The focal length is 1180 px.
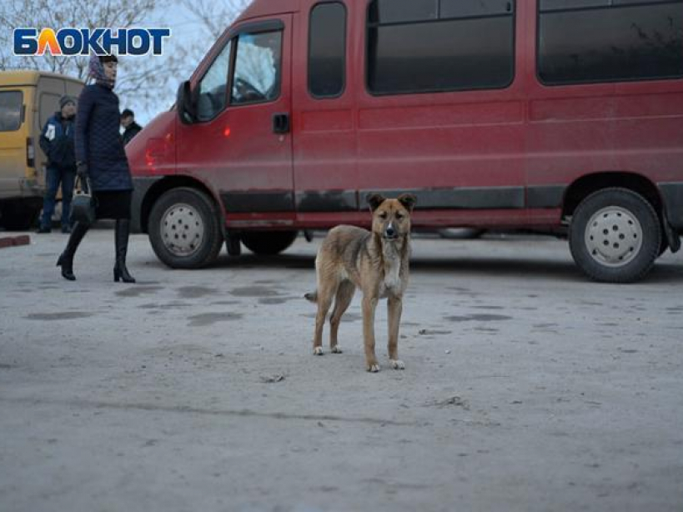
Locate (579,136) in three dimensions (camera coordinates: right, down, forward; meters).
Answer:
(2.13, -1.07, 10.61)

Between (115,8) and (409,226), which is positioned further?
(115,8)

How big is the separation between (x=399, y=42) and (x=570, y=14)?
1664 millimetres

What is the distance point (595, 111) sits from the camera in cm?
1050

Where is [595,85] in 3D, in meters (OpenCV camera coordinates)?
(2.25, -1.51, 10.51)

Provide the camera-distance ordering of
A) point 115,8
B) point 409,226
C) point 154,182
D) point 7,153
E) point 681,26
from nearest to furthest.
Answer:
point 409,226, point 681,26, point 154,182, point 7,153, point 115,8

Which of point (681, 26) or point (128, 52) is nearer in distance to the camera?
point (681, 26)

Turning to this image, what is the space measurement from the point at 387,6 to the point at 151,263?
3.98 m

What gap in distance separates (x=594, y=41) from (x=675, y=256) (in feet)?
14.2

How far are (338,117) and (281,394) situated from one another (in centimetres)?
637

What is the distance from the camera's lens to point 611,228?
34.9ft

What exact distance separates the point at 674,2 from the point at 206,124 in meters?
4.69

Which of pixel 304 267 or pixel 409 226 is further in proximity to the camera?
pixel 304 267

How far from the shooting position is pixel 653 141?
1034 cm

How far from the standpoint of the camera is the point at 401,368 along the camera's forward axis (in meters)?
6.16

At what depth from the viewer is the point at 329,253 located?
6707 mm

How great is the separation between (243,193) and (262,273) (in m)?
0.82

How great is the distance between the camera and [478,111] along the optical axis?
10.9 m

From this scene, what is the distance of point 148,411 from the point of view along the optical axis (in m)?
5.04

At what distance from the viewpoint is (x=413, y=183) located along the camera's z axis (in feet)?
36.9

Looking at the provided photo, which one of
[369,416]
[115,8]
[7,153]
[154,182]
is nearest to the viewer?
[369,416]

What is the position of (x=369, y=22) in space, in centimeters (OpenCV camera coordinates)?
(27, -225, 1141)

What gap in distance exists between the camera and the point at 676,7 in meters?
10.3
